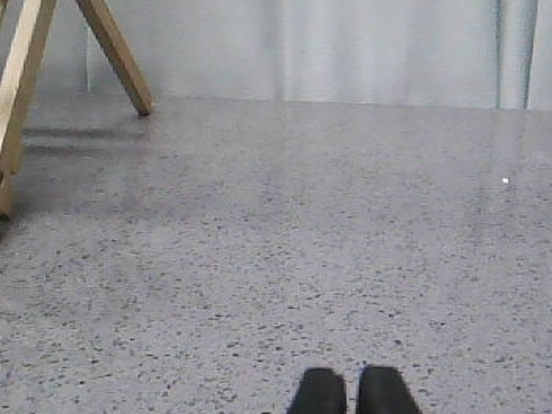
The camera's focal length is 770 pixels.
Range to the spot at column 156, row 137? approximately 60.0 centimeters
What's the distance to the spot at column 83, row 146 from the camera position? approximately 57.9 centimeters
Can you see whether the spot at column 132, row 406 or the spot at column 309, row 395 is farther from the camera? the spot at column 132, row 406
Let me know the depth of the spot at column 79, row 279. approximately 37.8 centimeters
